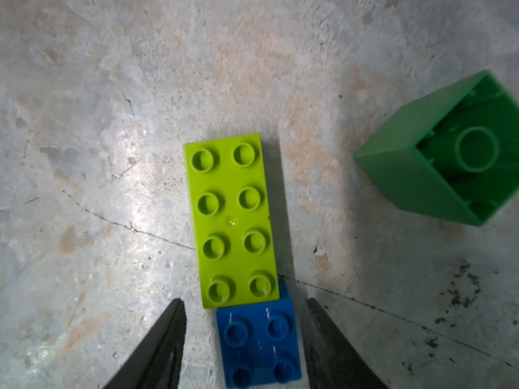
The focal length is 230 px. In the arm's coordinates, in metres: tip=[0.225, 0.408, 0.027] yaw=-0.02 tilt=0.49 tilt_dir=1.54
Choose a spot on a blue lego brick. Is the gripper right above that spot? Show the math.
Blue lego brick: pixel (256, 327)
Going straight down, the gripper lands at: (239, 312)
Offset right in the picture ≈ 0.007 m
Offset up in the picture ≈ -0.007 m
Picture right, in the arm's axes = (cos(yaw), sin(yaw)) = (cos(-0.02), sin(-0.02)) = (1.000, -0.020)
Picture up, in the arm's axes = (-sin(yaw), cos(yaw)) = (0.020, 1.000)
Move = offset right × picture right + offset up × picture up = 0.007 × (1.000, -0.020) + (-0.007) × (0.020, 1.000) = (0.007, -0.007) m
Goal = tip + move = (0.225, 0.408) + (0.007, -0.007) = (0.232, 0.401) m
Length of the move = √(0.007² + (-0.007)²) = 0.010 m
Lined up (within 0.02 m)? 0.010 < 0.02, so yes
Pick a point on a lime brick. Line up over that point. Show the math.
Lime brick: pixel (224, 163)
Going straight down, the gripper lands at: (239, 312)
Offset right in the picture ≈ -0.007 m
Offset up in the picture ≈ 0.056 m
Picture right, in the arm's axes = (cos(yaw), sin(yaw)) = (cos(-0.02), sin(-0.02)) = (1.000, -0.020)
Picture up, in the arm's axes = (-sin(yaw), cos(yaw)) = (0.020, 1.000)
Move = offset right × picture right + offset up × picture up = -0.007 × (1.000, -0.020) + 0.056 × (0.020, 1.000) = (-0.006, 0.056) m
Goal = tip + move = (0.225, 0.408) + (-0.006, 0.056) = (0.219, 0.464) m
Length of the move = √((-0.006)² + 0.056²) = 0.056 m
Lined up already (within 0.02 m)? 0.056 ≥ 0.02, so no
